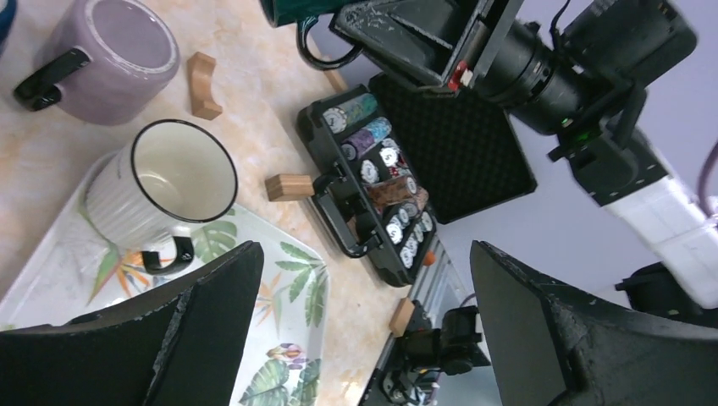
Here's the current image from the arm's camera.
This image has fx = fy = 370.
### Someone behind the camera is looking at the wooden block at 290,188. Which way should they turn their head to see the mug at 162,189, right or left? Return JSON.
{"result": "left"}

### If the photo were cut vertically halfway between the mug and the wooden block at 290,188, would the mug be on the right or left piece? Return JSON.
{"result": "left"}

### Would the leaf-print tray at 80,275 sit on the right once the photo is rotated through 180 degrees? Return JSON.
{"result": "yes"}

